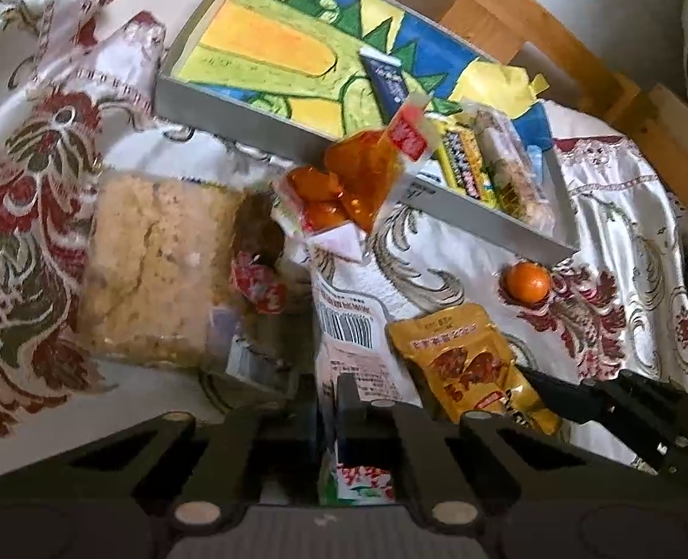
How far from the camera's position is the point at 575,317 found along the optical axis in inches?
12.30

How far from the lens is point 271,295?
7.29 inches

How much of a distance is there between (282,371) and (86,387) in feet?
0.256

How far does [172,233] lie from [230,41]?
213 mm

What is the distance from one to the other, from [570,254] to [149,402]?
34.2cm

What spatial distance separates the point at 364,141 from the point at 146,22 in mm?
178

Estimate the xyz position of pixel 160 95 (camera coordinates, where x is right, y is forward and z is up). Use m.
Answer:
(-0.112, 0.236, 0.114)

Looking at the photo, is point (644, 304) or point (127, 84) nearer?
point (127, 84)

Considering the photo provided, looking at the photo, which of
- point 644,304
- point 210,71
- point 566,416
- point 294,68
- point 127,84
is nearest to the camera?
point 566,416

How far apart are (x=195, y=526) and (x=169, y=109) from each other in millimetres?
254

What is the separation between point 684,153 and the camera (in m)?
0.494

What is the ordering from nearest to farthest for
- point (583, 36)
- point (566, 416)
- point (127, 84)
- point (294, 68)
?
1. point (566, 416)
2. point (127, 84)
3. point (294, 68)
4. point (583, 36)

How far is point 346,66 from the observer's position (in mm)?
359

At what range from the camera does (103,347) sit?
144 mm

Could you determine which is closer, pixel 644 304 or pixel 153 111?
pixel 153 111

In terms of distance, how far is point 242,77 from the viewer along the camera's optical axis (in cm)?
29.7

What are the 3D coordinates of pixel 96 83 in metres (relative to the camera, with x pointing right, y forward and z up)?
(-0.147, 0.212, 0.117)

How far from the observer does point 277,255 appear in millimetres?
195

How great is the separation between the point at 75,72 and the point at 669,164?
0.725m

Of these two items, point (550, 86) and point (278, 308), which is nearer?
point (278, 308)

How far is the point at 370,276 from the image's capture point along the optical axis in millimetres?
259

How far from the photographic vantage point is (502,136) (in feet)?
1.209

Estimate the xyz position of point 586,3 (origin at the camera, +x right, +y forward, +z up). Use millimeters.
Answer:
(379, 499, 423)
